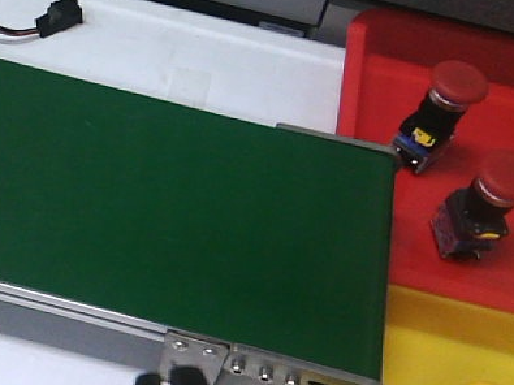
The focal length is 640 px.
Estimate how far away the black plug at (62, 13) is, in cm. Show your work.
Physical size: about 3.9 cm
Opposite edges: (36, 25), (79, 7)
Size in the image = sqrt((79 - 36)^2 + (25 - 7)^2) = 47 px
Depth = focal length * physical size / size in the image = 640 * 3.9 / 47 = 53.1 cm
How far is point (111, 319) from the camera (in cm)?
32.9
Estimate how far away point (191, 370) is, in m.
0.111
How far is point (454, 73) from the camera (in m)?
0.424
